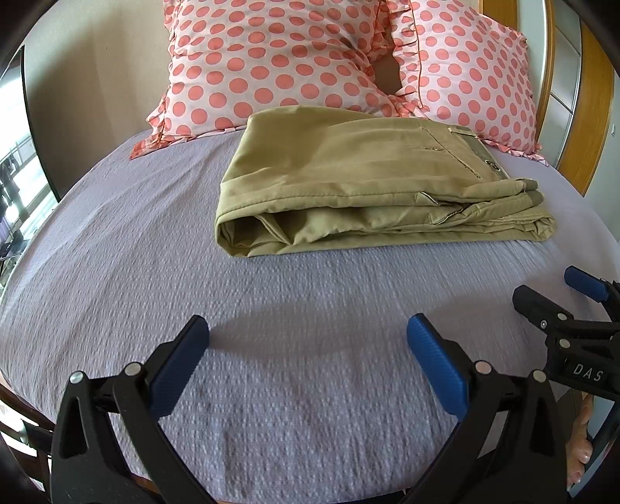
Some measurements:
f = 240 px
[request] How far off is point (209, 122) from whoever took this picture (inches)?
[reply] 12.0
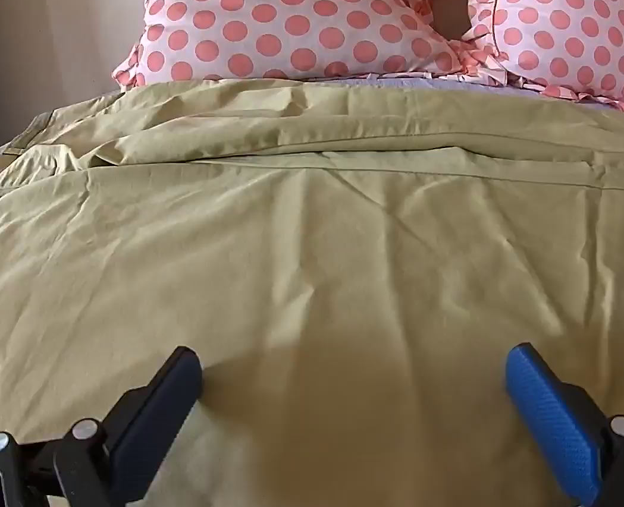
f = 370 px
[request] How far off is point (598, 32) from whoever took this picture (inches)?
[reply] 11.7
